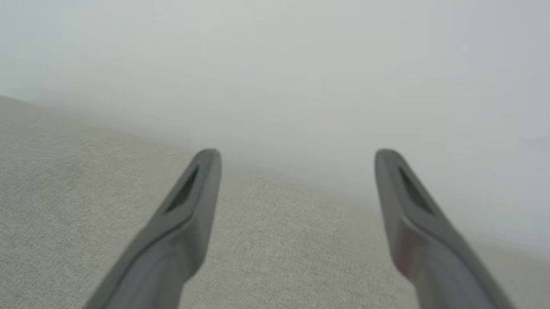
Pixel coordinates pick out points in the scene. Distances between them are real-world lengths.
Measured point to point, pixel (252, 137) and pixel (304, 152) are 0.091 m apart.
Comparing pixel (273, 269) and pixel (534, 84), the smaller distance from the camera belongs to pixel (273, 269).
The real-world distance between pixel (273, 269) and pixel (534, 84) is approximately 0.396 m.
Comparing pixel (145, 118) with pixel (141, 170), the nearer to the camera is pixel (141, 170).
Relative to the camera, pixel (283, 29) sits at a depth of 0.554 m.
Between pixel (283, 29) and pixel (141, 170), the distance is 0.275 m.
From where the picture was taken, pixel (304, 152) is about 0.631 m away.
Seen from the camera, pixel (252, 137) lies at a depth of 0.654 m.
